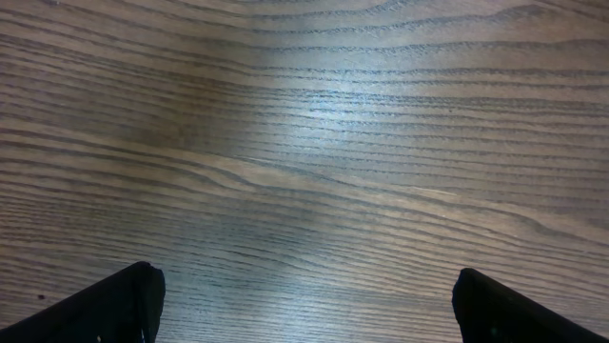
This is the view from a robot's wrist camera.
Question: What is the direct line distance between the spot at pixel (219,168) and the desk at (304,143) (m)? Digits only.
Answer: 0.051

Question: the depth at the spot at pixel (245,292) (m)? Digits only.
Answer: 0.193

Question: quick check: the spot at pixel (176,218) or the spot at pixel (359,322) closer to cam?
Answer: spot at pixel (176,218)

